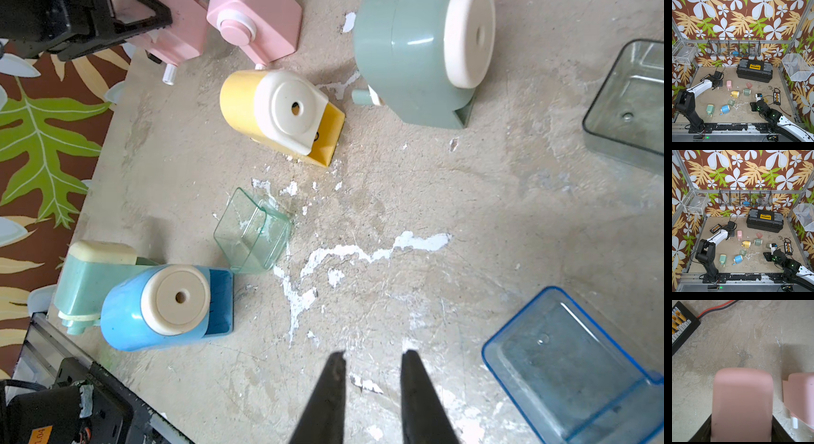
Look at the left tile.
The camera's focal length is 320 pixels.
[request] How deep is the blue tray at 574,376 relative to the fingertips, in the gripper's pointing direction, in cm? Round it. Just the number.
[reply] 4
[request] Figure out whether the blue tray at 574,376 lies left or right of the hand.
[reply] right
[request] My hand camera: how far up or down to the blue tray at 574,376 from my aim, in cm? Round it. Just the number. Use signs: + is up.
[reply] -6
